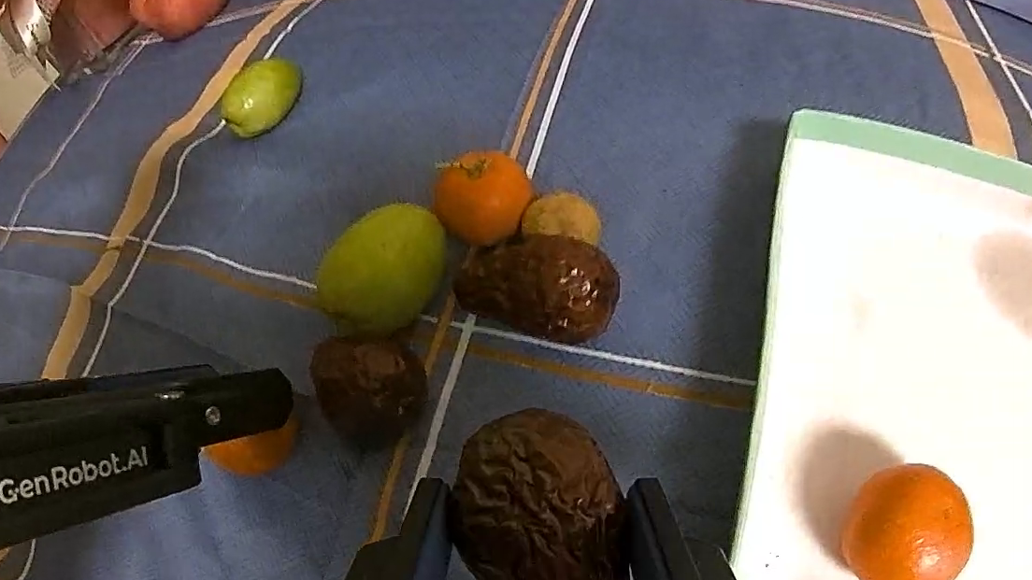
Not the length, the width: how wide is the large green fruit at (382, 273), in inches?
It's about 1.9 inches across.
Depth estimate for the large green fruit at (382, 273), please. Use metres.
Roughly 0.179 metres from the viewpoint.
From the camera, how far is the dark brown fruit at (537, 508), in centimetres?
About 10.4 centimetres.
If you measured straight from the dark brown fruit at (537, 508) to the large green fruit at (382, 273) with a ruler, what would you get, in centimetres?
Just about 10.5 centimetres.
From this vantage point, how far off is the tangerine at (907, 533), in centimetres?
Around 11.4 centimetres.
